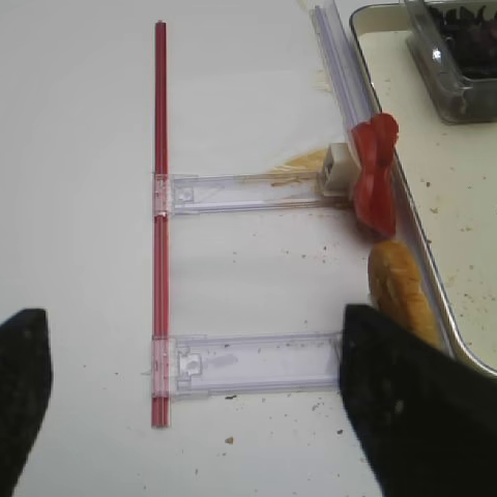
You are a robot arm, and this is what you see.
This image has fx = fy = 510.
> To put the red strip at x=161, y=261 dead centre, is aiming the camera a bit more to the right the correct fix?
no
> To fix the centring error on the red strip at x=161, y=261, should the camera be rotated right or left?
left
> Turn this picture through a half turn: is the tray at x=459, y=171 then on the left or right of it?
left
